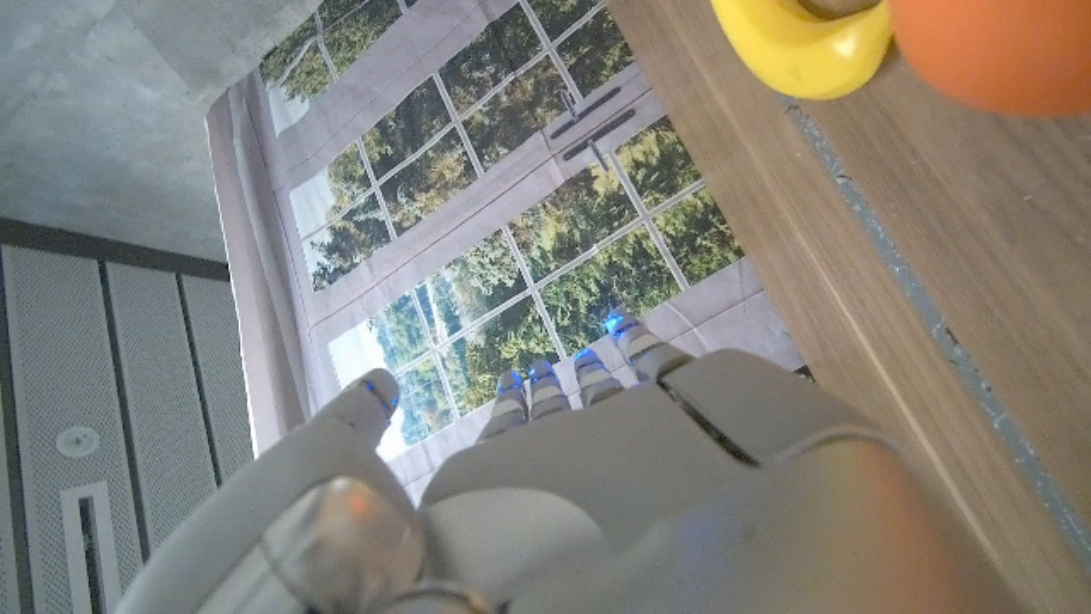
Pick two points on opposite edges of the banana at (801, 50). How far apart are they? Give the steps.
Real size: about 8.2 cm
Endpoints: (735, 50), (888, 50)
Size in pixels = 888 - 735 = 153 px
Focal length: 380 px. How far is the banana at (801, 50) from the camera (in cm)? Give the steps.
Distance from the camera = focal length * real size / size in pixels = 380 * 8.2 / 153 = 20.4 cm
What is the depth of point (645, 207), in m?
0.567
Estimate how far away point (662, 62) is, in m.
0.487
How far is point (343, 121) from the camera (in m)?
0.789
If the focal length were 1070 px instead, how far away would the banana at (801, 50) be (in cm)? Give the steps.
Distance from the camera = focal length * real size / size in pixels = 1070 * 8.2 / 153 = 57.3 cm
